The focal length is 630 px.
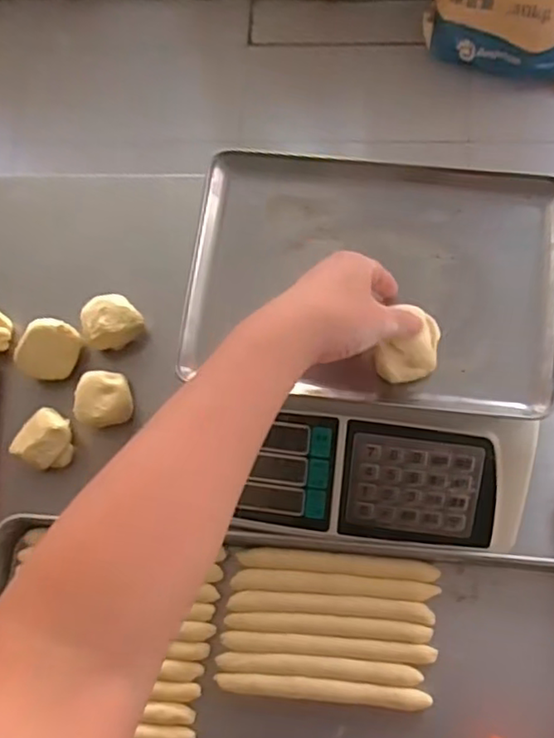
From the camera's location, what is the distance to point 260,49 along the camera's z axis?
1.96m

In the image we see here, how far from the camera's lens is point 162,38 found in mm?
2000

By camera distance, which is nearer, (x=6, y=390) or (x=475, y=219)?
(x=475, y=219)

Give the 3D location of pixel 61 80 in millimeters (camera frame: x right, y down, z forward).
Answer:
(-593, -789, 2029)

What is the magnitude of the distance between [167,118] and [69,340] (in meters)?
1.46

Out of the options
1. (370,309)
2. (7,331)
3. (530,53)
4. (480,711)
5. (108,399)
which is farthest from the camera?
(530,53)

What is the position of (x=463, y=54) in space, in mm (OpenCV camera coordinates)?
(490, -785, 1729)

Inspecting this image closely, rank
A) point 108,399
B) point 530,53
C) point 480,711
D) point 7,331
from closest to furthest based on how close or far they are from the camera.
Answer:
point 480,711
point 108,399
point 7,331
point 530,53

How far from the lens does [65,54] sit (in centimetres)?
205.3

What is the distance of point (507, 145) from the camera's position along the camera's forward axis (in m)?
1.80

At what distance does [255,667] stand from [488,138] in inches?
64.94

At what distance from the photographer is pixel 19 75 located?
6.693 feet

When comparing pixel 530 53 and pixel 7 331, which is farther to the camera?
pixel 530 53

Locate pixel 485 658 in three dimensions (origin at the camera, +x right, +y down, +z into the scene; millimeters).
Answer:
(202, 281, 550)

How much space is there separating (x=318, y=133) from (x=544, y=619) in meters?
1.68

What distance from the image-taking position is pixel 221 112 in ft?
6.56

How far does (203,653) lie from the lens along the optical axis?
58.9 cm

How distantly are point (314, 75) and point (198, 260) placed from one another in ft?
4.99

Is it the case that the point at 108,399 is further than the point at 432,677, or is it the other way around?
the point at 108,399

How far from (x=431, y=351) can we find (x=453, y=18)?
1.47 metres

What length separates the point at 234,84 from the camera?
6.458 ft

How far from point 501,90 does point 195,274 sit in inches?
58.01

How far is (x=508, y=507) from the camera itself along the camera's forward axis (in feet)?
1.81
